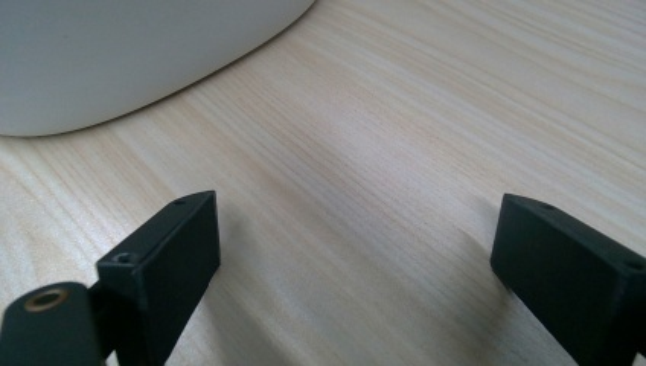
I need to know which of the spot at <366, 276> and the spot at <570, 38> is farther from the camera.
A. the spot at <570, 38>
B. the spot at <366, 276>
A
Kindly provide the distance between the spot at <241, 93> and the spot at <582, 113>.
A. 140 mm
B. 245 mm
A
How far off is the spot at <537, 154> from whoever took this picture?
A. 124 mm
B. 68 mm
A
